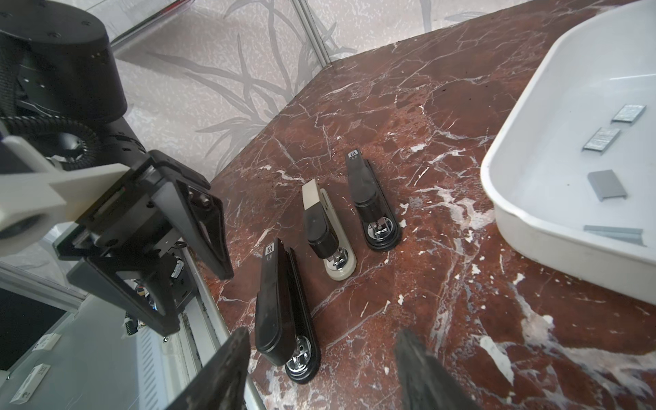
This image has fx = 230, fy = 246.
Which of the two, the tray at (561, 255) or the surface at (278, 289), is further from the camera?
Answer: The surface at (278, 289)
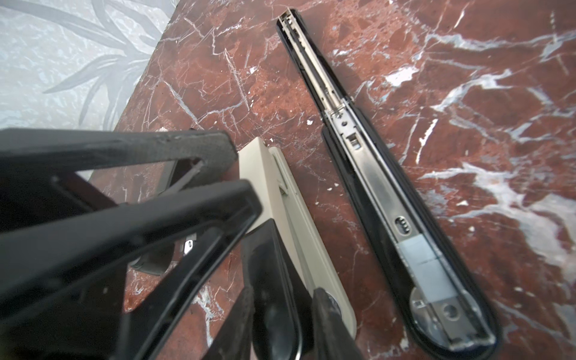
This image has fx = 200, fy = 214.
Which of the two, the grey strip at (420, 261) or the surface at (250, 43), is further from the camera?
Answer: The surface at (250, 43)
